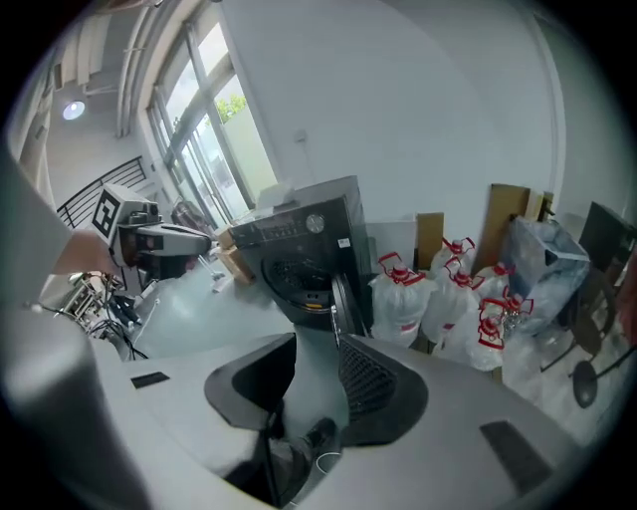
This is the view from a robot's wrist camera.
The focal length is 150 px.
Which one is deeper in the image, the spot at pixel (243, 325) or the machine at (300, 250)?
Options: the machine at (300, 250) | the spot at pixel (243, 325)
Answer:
the spot at pixel (243, 325)
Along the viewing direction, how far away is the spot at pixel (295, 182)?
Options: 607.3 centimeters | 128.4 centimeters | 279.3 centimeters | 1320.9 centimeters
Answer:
128.4 centimeters
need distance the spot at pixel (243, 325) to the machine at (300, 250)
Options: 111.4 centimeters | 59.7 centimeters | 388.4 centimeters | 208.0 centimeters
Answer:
111.4 centimeters
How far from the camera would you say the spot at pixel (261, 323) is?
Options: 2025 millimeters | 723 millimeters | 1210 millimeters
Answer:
1210 millimeters
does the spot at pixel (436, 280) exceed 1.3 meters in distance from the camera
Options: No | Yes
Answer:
No
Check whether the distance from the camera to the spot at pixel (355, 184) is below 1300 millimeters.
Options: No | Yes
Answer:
Yes
